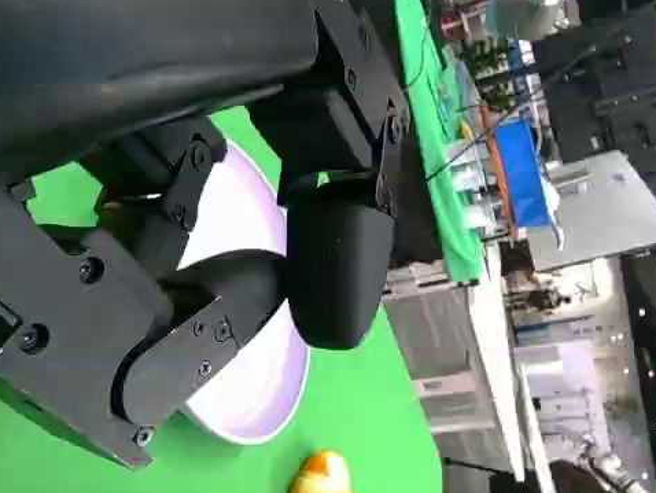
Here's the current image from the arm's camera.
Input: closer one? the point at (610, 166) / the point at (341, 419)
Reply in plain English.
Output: The point at (341, 419) is the nearer one.
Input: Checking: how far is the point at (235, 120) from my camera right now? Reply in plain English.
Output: It's 454 mm away.
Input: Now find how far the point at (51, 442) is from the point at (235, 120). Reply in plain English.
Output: ~297 mm
